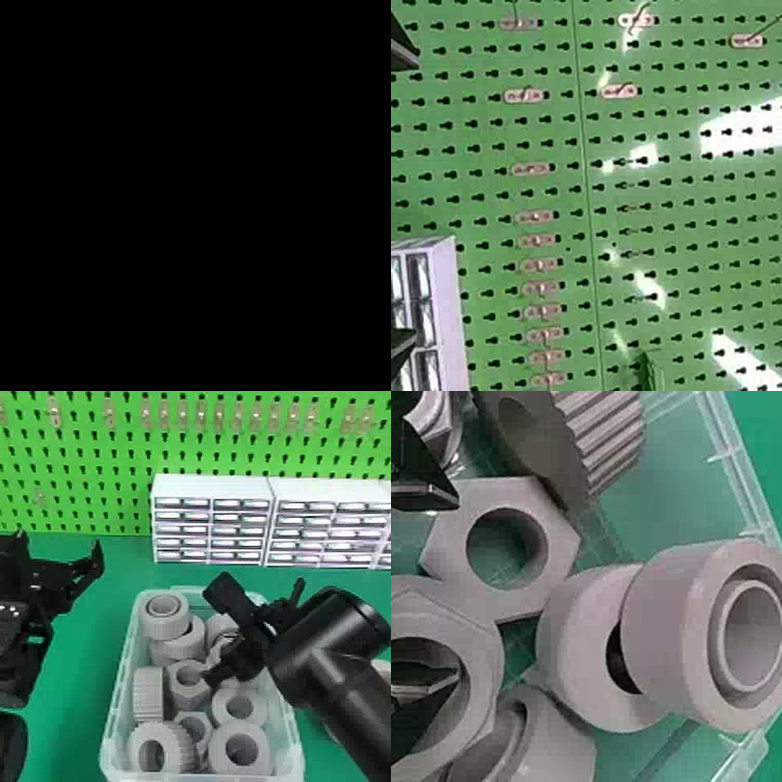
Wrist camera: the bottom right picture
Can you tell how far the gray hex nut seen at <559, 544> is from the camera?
Its depth is about 23.5cm.
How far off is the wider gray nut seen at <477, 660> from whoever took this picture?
Roughly 16.9cm from the viewpoint.
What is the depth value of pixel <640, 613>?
Estimated at 17.5cm.
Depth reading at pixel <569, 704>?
Looks like 19.1cm.
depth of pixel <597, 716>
It's roughly 19.0cm from the lens.
